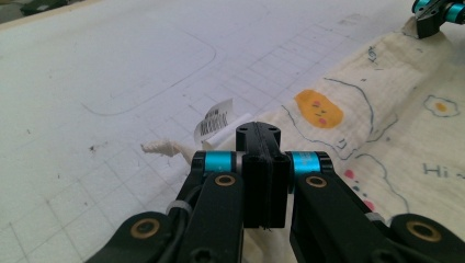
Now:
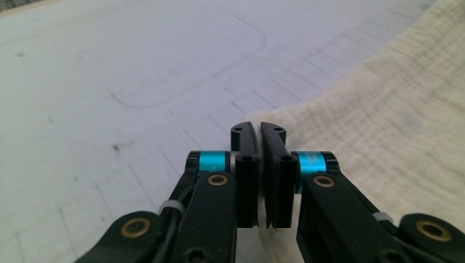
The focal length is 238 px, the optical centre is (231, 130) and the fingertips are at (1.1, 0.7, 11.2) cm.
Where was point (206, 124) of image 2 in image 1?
[169, 125]
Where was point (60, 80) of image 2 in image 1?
[33, 97]
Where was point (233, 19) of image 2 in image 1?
[187, 36]
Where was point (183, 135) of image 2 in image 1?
[150, 134]
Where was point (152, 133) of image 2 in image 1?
[123, 134]
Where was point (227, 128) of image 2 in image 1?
[187, 127]
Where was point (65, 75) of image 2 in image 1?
[37, 92]
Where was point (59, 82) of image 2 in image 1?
[33, 99]
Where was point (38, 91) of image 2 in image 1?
[13, 107]
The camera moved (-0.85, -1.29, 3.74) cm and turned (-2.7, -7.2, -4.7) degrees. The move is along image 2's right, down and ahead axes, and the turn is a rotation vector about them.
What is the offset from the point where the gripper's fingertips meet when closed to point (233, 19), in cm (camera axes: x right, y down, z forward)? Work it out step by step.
Same point in image 1: (187, 36)
Lens distortion: small
Without the rotation = (187, 36) rotated by (2.7, 7.2, 4.7) degrees = (225, 22)
Disparity in x = 225 - 233 = -8 px, too small to triangulate
Estimated depth ≈ 24.5 cm
Right of the camera = (x - centre x) · depth / focal length = (233 - 231) · 24.5 / 238 = 0.2 cm
Down from the camera = (y - centre y) · depth / focal length = (19 - 130) · 24.5 / 238 = -11.4 cm
From the fingertips = (right, down, depth) - fingertips = (0.2, -11.4, 24.5) - (1.1, 0.7, 11.2) = (-0.9, -12.1, 13.3) cm
Between the fingers? no
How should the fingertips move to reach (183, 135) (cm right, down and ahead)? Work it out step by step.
Same point in image 1: (150, 134)
Lens distortion: small
Without the rotation = (150, 134) rotated by (2.7, 7.2, 4.7) degrees = (182, 118)
Disparity in y = 118 - 135 = -17 px
Pixels from centre = 118 - 130 = -12 px
Depth = (focal length · move down - pixels from centre · move ahead) / disparity = (238 · (-1.29) - (-12) · 3.74) / (-17) = (-307.02 - (-44.88)) / (-17) = -262.14 / (-17) = 15.4 cm
Right of the camera = (x - centre x) · depth / focal length = (183 - 231) · 15.4 / 238 = -3.1 cm
Down from the camera = (y - centre y) · depth / focal length = (135 - 130) · 15.4 / 238 = 0.3 cm
From the fingertips = (right, down, depth) - fingertips = (-3.1, 0.3, 15.4) - (1.1, 0.7, 11.2) = (-4.2, -0.4, 4.2) cm
Between the fingers? no
